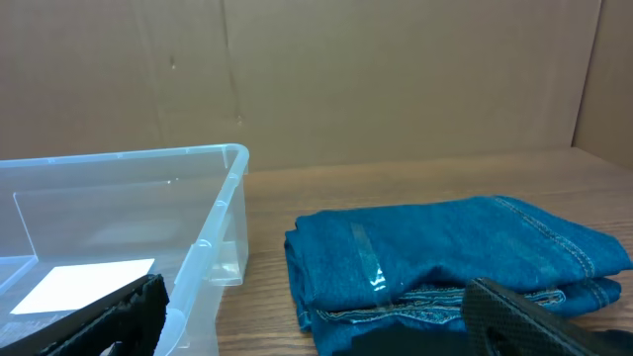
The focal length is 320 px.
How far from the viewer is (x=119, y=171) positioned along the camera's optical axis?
1.219 feet

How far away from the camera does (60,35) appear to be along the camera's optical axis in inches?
20.86

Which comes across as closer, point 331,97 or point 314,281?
point 314,281

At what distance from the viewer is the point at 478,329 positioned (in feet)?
0.285

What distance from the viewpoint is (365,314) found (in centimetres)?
24.9

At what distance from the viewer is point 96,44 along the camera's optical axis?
1.768ft

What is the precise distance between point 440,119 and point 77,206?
59.9 centimetres

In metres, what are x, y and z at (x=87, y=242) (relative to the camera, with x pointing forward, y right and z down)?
(0.407, -0.290, 0.085)

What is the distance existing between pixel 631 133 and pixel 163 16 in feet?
2.636

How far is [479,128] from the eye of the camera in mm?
628

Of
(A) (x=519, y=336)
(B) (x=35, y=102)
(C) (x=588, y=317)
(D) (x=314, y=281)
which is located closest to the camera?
(A) (x=519, y=336)

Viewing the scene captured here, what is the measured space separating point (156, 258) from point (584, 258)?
0.445 m

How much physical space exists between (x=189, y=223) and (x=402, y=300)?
0.893 ft

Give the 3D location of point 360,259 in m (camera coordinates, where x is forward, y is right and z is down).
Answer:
(0.277, 0.040, 0.071)

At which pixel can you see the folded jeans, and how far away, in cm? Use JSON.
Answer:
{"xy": [455, 251], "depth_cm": 28.8}

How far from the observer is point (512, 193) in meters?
0.497

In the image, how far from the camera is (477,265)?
0.270 metres

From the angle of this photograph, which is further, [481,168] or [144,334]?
[481,168]
